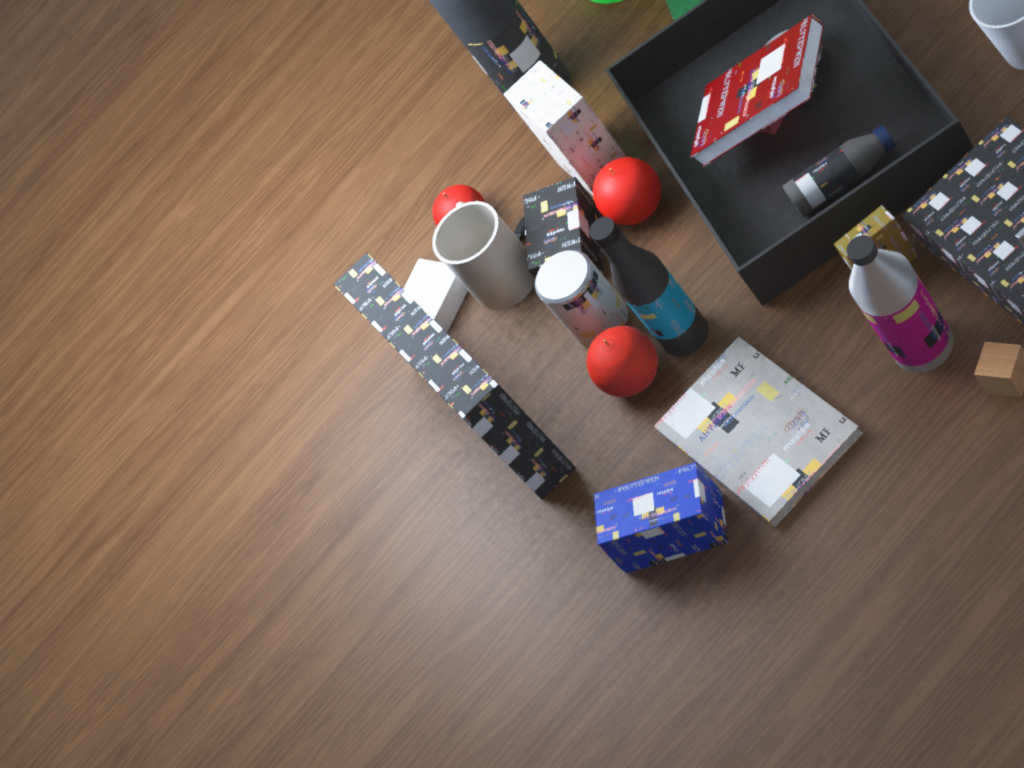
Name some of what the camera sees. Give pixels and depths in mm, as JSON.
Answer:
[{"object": "box", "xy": [436, 291], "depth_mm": 2958}, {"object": "bottle", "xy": [837, 170], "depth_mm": 2747}]

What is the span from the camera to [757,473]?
8.585 ft

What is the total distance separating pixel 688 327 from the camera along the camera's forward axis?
273.4cm

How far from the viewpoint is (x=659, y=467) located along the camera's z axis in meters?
2.704

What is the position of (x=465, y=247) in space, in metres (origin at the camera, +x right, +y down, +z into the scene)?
(-0.058, -0.170, 2.952)

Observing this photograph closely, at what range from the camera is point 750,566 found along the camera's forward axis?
257.9 centimetres

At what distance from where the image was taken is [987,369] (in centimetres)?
251.5

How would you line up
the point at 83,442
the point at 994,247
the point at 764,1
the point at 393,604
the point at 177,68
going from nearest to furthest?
the point at 994,247
the point at 393,604
the point at 764,1
the point at 83,442
the point at 177,68

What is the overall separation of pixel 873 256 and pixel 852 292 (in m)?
0.064

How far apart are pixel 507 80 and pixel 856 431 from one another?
729 millimetres

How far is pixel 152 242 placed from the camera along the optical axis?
130.36 inches

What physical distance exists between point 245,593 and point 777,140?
2.795 ft

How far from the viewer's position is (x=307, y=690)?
2778 mm

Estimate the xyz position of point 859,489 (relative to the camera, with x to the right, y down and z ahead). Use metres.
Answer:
(0.377, 0.114, 2.563)

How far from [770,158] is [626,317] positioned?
262mm

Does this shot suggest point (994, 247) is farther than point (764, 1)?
No

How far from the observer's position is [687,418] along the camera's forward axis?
8.859ft

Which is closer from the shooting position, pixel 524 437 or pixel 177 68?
pixel 524 437
